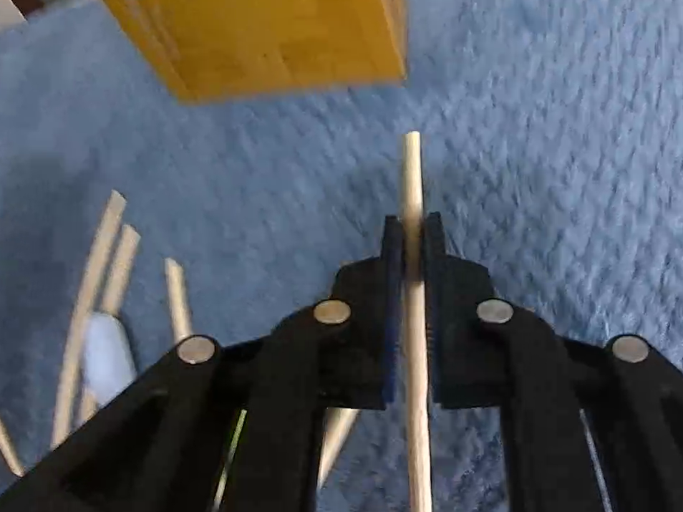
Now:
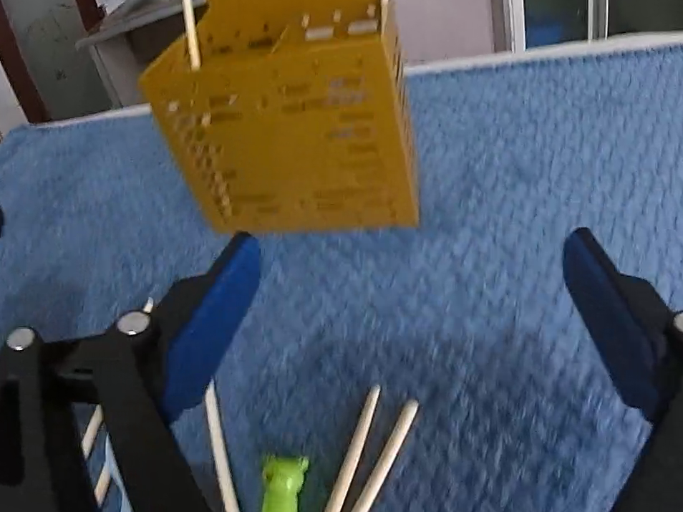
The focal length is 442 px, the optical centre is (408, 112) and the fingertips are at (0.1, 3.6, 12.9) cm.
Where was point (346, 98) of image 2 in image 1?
out of view
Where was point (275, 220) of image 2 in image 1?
[242, 81]
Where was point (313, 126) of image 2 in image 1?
out of view
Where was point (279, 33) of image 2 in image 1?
out of view
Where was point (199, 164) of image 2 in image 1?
[148, 28]
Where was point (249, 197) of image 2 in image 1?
[209, 59]
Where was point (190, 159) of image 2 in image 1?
[139, 24]
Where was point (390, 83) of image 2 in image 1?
out of view
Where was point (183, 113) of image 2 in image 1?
out of view
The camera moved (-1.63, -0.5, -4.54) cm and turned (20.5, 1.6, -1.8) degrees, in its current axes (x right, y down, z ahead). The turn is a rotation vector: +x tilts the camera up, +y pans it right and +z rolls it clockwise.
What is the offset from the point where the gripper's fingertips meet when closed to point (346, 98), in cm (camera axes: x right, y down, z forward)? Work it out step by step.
Match in image 1: out of view, so can't triangulate
Estimated depth ≈ 23.3 cm
Right of the camera = (x - centre x) * depth / focal length = (346 - 408) * 23.3 / 442 = -3.3 cm
Down from the camera = (y - centre y) * depth / focal length = (98 - 112) * 23.3 / 442 = -0.7 cm
Offset = (right, down, depth) - fingertips = (-3.3, -0.7, 23.3) - (0.1, 3.6, 12.9) = (-3.4, -4.3, 10.4) cm
Between the fingers? no
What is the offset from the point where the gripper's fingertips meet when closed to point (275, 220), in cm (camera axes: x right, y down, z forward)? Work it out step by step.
Match in image 1: (242, 81)
Lens distortion: small
Without the rotation = (242, 81) rotated by (-20.5, -1.6, 1.8) degrees = (219, 238)
Shift in x = 219 - 275 = -56 px
Pixels from centre = 219 - 408 = -189 px
Depth = (focal length * move right - pixels from centre * move ahead) / shift = (442 * (-1.63) - (-189) * (-4.54)) / (-56) = (-720.46 - 858.06) / (-56) = -1578.52 / (-56) = 28.2 cm
Right of the camera ≈ -8.9 cm
Down from the camera ≈ 7.3 cm
Offset = (right, down, depth) - fingertips = (-8.9, 7.3, 28.2) - (0.1, 3.6, 12.9) = (-9.0, 3.7, 15.3) cm
Between the fingers? no
